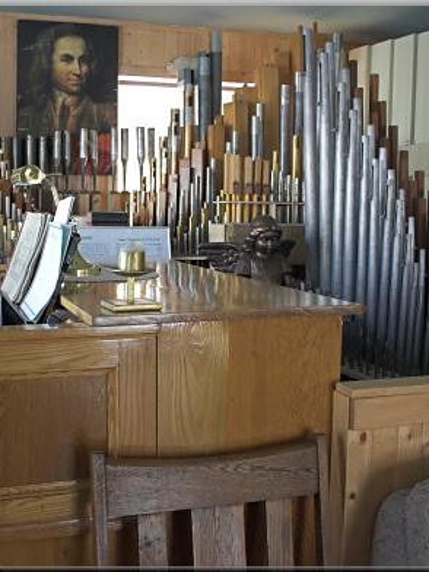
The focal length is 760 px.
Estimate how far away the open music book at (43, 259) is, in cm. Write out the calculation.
Edges: (66, 196), (21, 322)
True size ≈ 36.7 cm
Size in the image = √((66 − 21)² + (322 − 196)²) = 134 px
Distance from the camera = focal length × true size / size in the image = 760 × 36.7 / 134 = 208.1 cm
